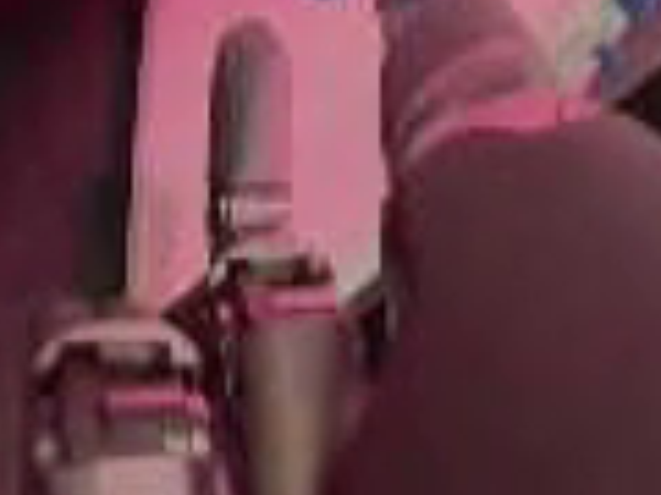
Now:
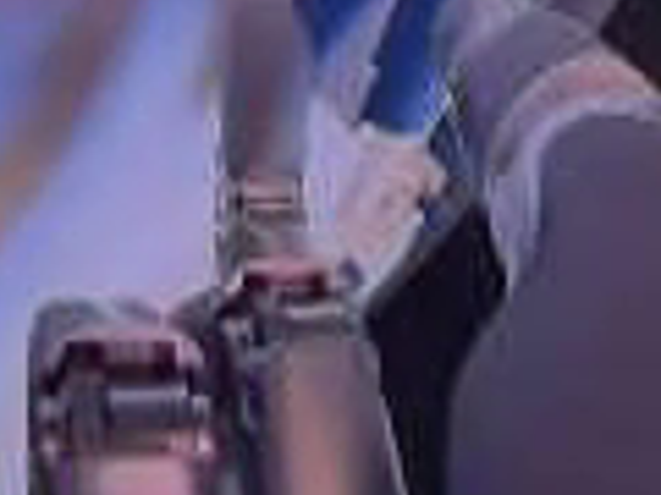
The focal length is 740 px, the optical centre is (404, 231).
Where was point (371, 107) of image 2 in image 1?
out of view
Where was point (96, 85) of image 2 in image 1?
out of view
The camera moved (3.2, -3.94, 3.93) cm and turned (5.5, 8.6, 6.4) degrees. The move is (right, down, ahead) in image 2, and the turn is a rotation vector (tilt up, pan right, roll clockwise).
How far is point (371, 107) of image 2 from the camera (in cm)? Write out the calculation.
In image 1: out of view, so can't triangulate
Depth by eye: about 19.1 cm
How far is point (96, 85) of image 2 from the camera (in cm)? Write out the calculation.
In image 1: out of view, so can't triangulate
Depth by eye: about 12.7 cm
